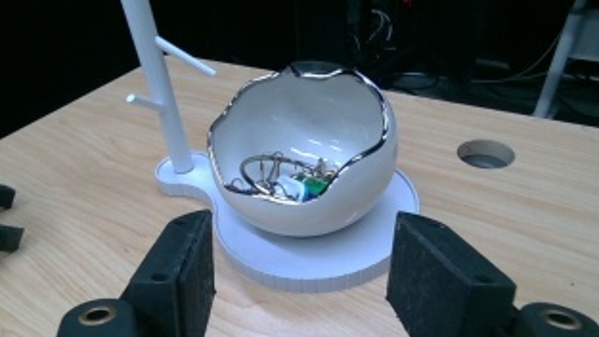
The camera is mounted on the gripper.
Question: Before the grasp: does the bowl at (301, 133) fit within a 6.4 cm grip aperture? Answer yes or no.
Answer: No

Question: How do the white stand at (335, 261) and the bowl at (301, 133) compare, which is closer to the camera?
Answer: The white stand

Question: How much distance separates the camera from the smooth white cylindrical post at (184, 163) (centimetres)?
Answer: 40.5 cm

